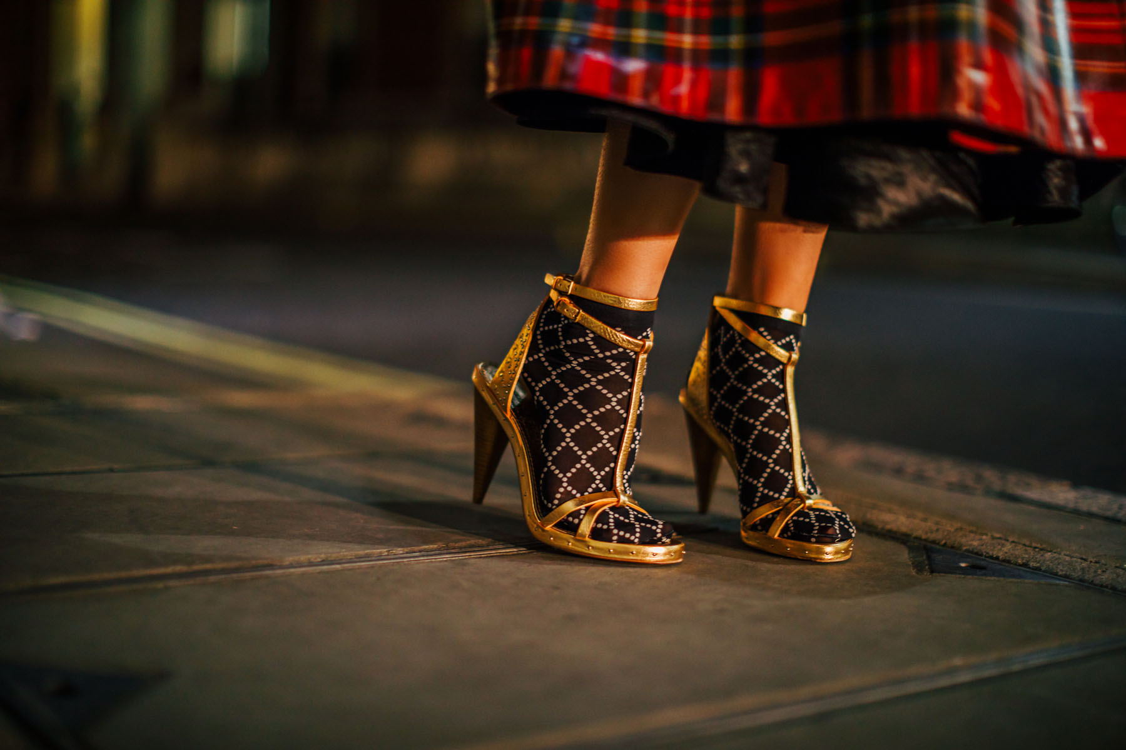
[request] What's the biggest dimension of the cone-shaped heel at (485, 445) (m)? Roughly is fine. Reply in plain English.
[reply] A ruler laid along the cone-shaped heel at (485, 445) would read about 0.1 meters.
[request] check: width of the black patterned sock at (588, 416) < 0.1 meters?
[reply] Yes
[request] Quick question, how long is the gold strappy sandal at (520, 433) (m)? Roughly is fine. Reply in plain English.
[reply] Tip to tip, the gold strappy sandal at (520, 433) measures about 0.2 meters.
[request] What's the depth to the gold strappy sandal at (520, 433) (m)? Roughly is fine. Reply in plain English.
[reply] The camera is separated from the gold strappy sandal at (520, 433) by 1.4 meters.
